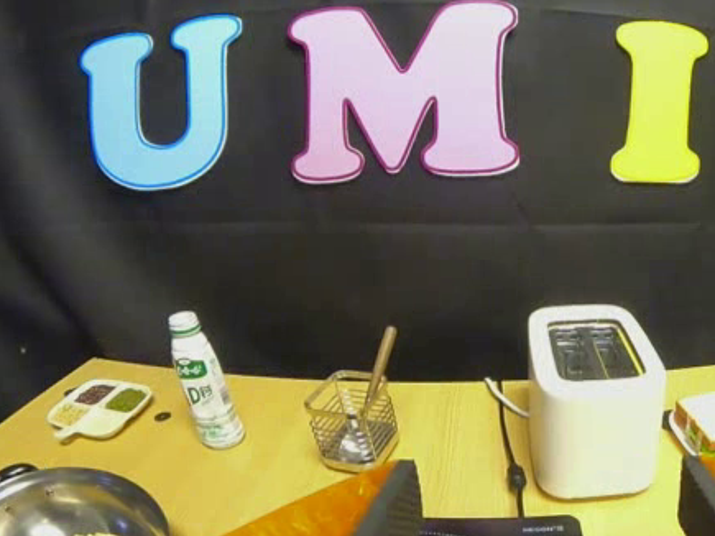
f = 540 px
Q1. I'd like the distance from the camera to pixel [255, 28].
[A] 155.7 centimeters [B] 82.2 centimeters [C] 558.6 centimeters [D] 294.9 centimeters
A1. B

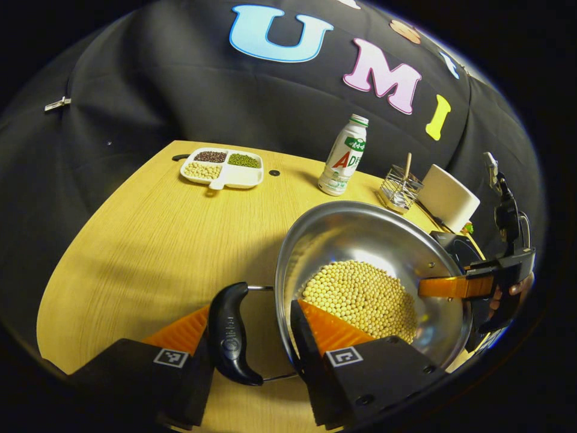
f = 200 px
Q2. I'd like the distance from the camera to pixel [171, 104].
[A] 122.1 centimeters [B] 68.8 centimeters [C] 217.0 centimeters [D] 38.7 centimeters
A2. D

